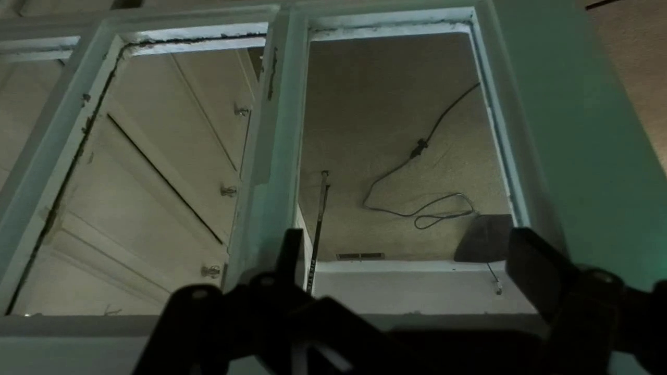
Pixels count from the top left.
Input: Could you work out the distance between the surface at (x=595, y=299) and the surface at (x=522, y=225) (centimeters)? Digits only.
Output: 7.3
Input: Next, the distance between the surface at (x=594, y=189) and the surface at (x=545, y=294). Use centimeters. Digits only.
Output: 5.6
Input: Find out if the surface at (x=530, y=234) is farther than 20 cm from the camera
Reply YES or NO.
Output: NO
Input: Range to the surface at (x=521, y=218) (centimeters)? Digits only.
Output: 16.8
